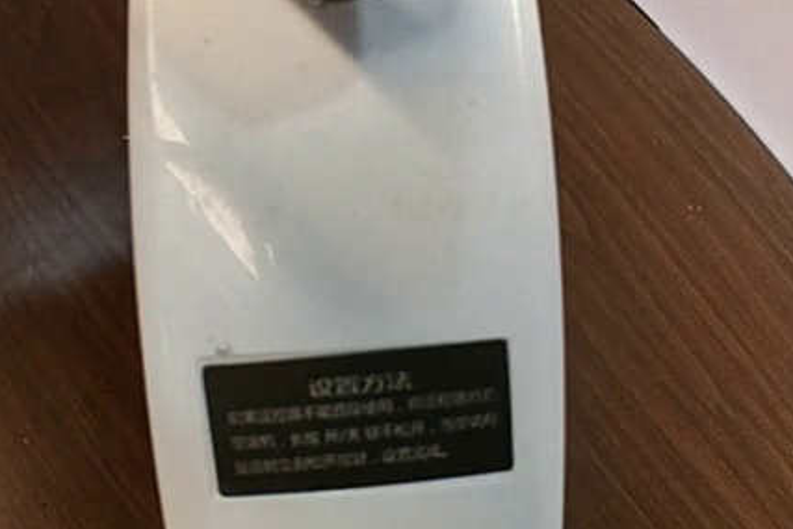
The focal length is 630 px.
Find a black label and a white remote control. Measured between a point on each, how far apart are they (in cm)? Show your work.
Black label: at (403, 414), depth ≈ 7.3 cm
White remote control: at (342, 173), depth ≈ 7.2 cm
Difference across the image ≈ 2.9 cm
Depth difference = 7.3 - 7.2 = 0.1 cm
Distance = √(difference across the image² + depth difference²) = √(2.9² + 0.1²) = 2.9 cm
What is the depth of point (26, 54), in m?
0.284
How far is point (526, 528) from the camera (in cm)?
7.4
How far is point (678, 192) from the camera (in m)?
0.368
